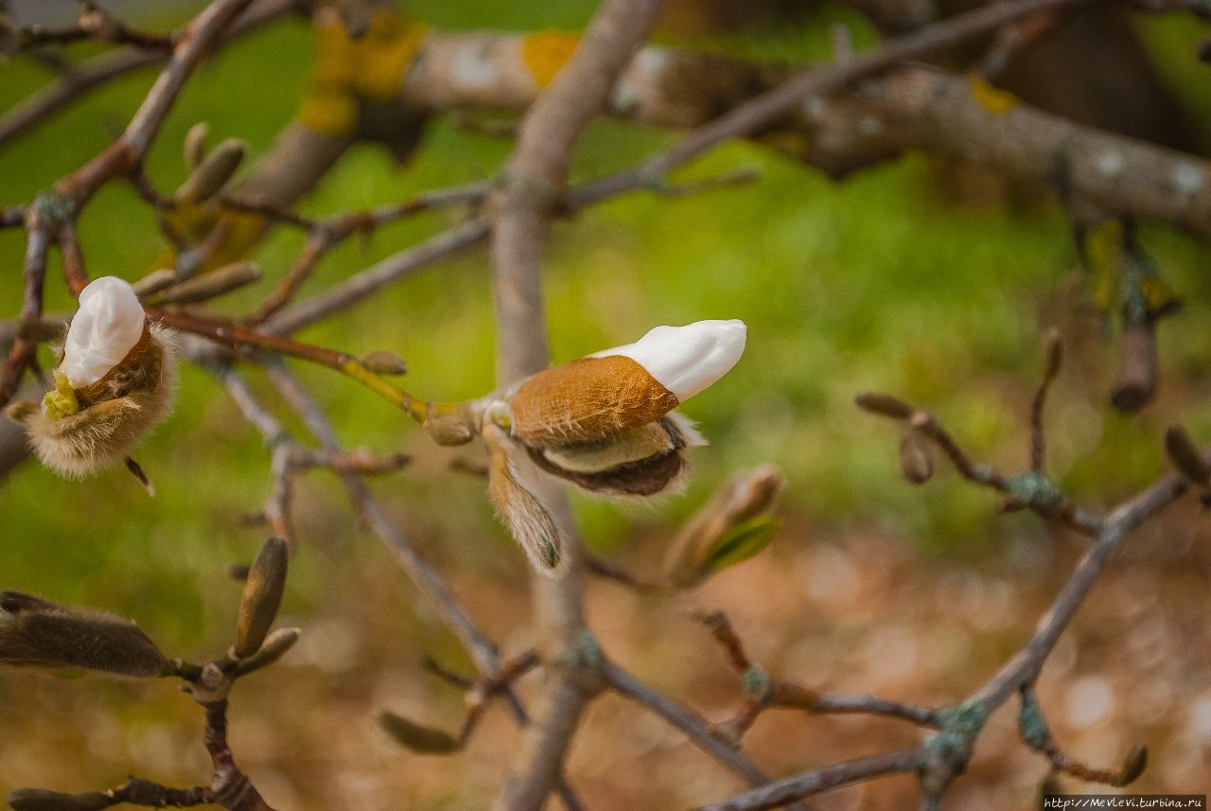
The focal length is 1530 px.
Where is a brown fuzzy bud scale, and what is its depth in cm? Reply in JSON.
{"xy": [623, 463], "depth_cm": 25.8}
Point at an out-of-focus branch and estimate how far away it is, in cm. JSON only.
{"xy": [792, 692], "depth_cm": 31.6}
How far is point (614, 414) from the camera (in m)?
0.249
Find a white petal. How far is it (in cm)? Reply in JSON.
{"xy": [687, 354], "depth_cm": 24.3}
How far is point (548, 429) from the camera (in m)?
0.255
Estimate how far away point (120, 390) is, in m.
0.251
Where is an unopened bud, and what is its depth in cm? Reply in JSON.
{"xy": [623, 382], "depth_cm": 24.7}
